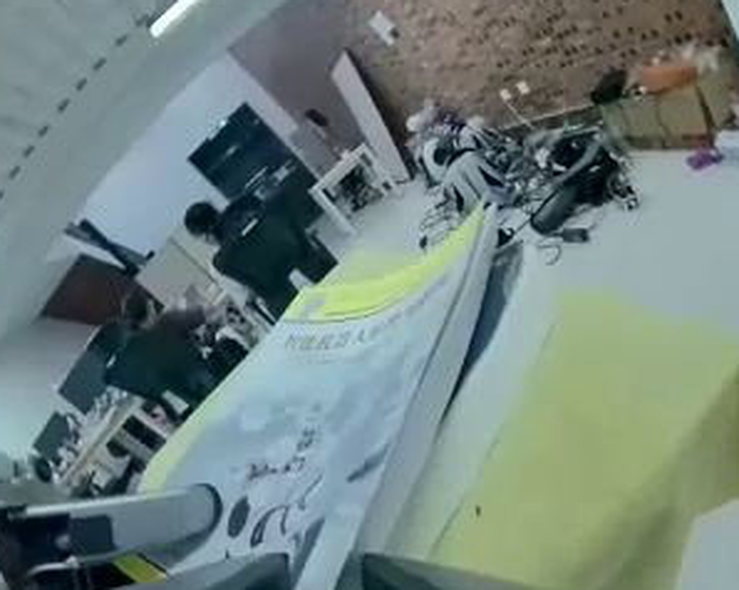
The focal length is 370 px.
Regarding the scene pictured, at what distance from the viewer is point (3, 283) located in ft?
10.31

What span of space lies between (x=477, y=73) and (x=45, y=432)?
520.4 cm

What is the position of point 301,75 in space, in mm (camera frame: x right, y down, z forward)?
(-1055, -3744, 6108)

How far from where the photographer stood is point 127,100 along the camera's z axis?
10.525ft

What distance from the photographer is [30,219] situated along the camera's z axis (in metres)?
3.06

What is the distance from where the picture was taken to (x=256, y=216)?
1.81 metres

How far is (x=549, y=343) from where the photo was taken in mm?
203

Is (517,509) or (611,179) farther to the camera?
(611,179)

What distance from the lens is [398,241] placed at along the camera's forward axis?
3483 mm

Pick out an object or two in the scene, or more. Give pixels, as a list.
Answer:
- grey book (336, 400)

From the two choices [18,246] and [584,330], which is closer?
[584,330]

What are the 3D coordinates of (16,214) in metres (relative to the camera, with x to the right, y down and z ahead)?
(-3.430, -1.003, 2.872)

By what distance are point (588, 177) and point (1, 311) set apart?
5672 mm

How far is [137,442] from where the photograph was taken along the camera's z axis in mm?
3203

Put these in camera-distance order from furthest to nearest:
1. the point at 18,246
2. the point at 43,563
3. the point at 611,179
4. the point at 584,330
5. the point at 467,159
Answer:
the point at 18,246 > the point at 467,159 > the point at 611,179 > the point at 584,330 > the point at 43,563

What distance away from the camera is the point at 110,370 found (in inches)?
70.38

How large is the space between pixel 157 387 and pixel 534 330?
221.0cm

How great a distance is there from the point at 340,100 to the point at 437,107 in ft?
7.33
